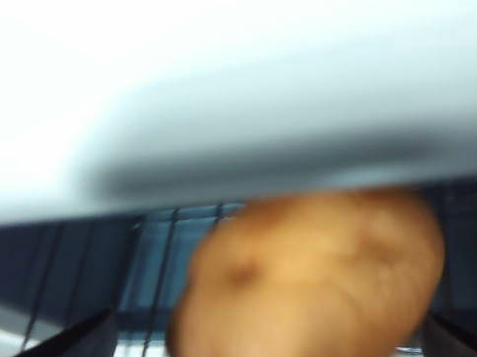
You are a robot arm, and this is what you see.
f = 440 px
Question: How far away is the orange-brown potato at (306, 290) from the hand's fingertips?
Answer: Looks like 0.032 metres.

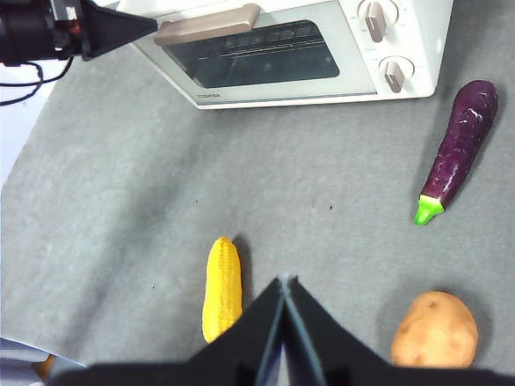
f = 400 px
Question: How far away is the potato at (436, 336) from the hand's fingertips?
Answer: Looks like 0.242 metres.

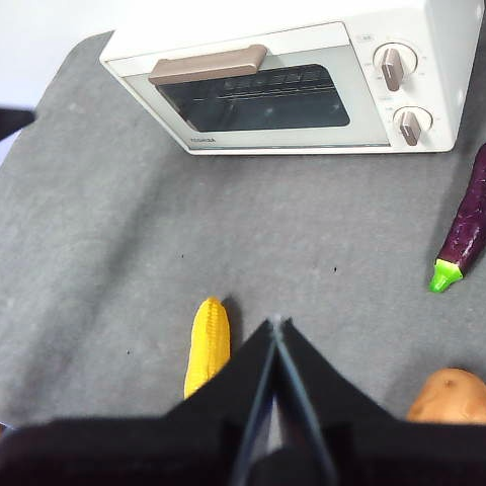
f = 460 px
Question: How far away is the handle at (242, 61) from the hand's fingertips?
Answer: Looks like 0.340 metres.

